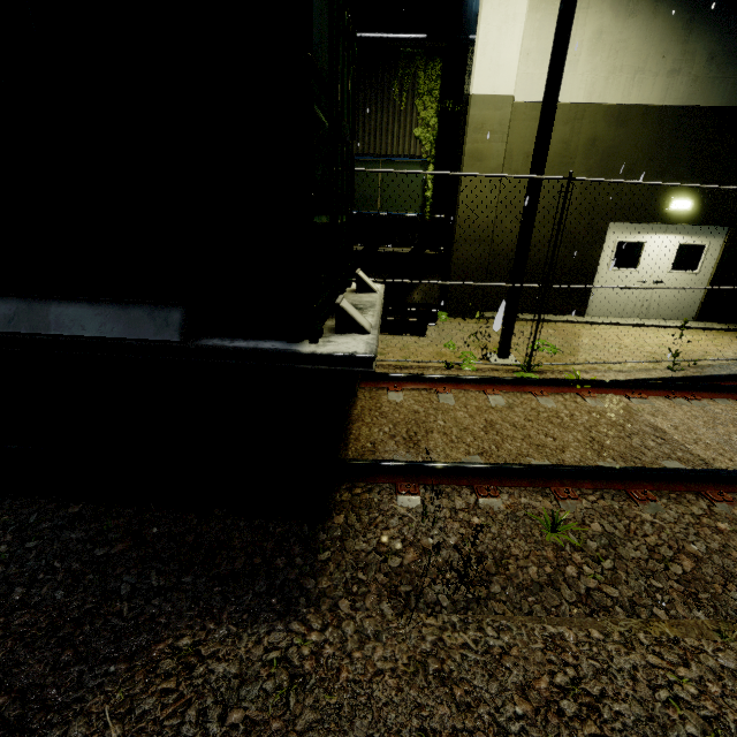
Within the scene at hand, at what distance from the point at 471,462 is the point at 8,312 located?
3.88 m

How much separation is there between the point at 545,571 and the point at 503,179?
924 cm

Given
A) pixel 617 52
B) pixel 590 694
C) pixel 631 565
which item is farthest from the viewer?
pixel 617 52

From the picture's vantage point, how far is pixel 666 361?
7023 millimetres

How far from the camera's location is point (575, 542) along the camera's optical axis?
110 inches

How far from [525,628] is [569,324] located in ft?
30.1

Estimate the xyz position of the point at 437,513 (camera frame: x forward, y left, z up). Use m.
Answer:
(3.15, -0.59, -1.24)

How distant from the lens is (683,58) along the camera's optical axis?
26.7 ft

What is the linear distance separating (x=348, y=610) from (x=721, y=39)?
42.4 ft

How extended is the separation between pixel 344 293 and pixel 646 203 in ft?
30.4

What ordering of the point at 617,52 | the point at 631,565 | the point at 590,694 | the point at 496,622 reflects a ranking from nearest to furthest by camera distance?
the point at 590,694, the point at 496,622, the point at 631,565, the point at 617,52

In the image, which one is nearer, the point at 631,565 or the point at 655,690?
the point at 655,690

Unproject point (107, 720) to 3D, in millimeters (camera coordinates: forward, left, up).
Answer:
(1812, 1283, -1730)

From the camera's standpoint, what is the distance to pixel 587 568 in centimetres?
276

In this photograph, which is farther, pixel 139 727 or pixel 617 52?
pixel 617 52

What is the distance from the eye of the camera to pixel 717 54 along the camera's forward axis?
26.5 feet

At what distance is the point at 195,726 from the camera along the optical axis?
1.81 meters

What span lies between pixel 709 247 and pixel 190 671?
13354 millimetres

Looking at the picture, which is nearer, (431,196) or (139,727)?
(139,727)

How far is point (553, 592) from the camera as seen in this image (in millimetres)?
2609

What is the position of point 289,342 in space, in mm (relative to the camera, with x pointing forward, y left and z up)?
(2680, 574, 188)

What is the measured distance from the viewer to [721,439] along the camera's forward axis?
4418 mm

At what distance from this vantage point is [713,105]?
331 inches
